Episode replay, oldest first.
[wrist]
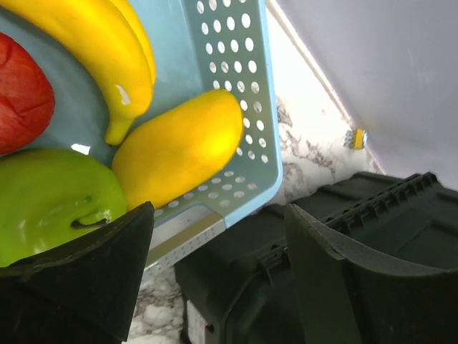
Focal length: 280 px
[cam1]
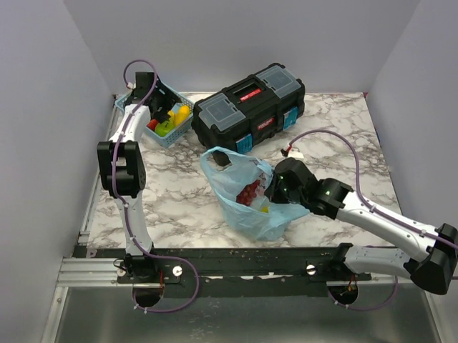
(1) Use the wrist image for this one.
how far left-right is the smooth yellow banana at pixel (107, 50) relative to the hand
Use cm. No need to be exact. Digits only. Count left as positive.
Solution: 6
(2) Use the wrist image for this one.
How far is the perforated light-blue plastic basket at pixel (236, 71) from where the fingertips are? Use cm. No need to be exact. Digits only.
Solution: 11
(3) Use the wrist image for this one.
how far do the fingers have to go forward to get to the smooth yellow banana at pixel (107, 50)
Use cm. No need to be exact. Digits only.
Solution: 6
